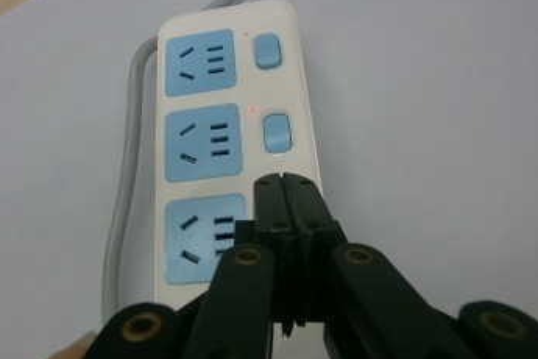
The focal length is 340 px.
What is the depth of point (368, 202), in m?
0.161
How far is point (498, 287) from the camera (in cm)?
14.3
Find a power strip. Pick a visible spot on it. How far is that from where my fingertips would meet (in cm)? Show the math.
Where the fingertips would meet: at (284, 197), depth ≈ 11.2 cm
Power strip: at (234, 131), depth ≈ 14.8 cm
Ahead = object depth − fingertip depth = 14.8 − 11.2 = 3.6 cm
Right of the fingertips ≈ -1.8 cm
Down from the fingertips ≈ -2.7 cm
Total distance = √(ahead² + right² + down²) = √(3.6² + (-1.8)² + (-2.7)²) = 4.8 cm
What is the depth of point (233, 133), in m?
0.148
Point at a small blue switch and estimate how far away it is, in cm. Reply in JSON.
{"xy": [267, 41], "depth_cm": 16.0}
